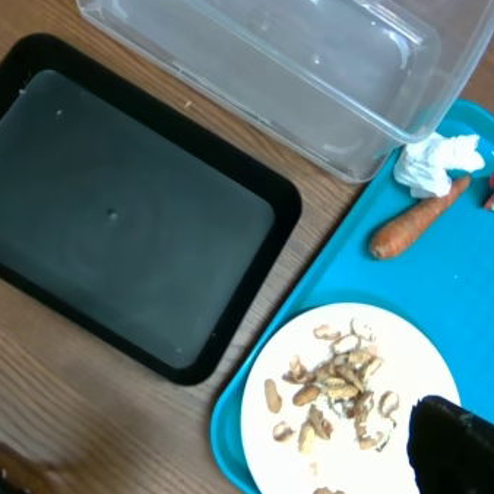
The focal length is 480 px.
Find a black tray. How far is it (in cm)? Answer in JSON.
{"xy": [75, 186], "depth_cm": 39.9}
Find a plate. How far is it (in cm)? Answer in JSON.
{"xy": [364, 472], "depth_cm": 38.3}
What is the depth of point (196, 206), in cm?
41.0
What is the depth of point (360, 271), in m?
0.420
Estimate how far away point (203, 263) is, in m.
0.402
